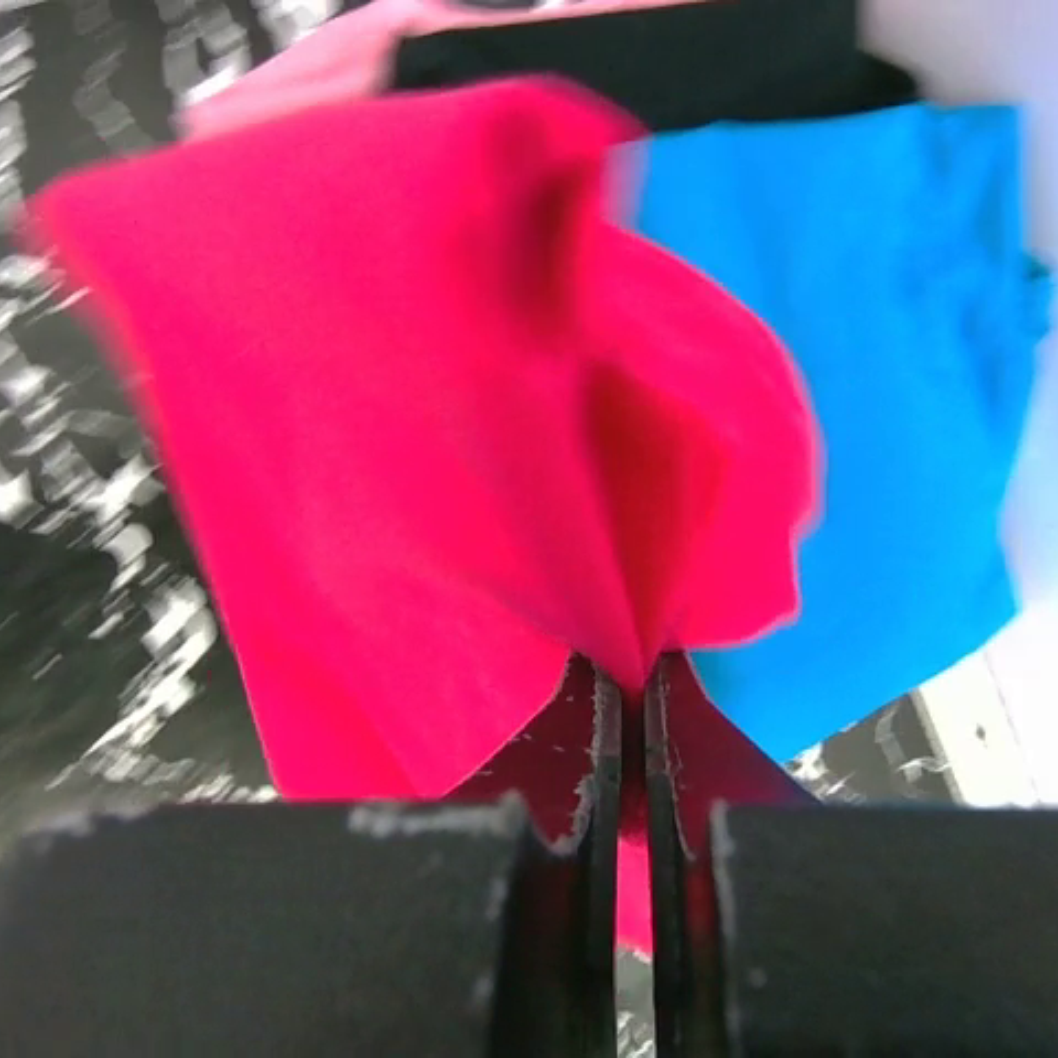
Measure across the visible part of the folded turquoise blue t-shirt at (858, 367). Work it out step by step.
True size ≈ 20.3 cm
Opposite edges: (823, 122), (905, 691)
Size in the image = sqrt((905 - 823)^2 + (691 - 122)^2) = 575 px
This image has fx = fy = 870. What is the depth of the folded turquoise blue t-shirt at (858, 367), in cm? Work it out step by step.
Depth = focal length * true size / size in the image = 870 * 20.3 / 575 = 30.7 cm
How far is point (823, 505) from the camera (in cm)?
29.7
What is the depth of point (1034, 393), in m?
0.323
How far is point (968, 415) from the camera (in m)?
0.323
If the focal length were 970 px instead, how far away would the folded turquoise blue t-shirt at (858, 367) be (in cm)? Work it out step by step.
Depth = focal length * true size / size in the image = 970 * 20.3 / 575 = 34.2 cm
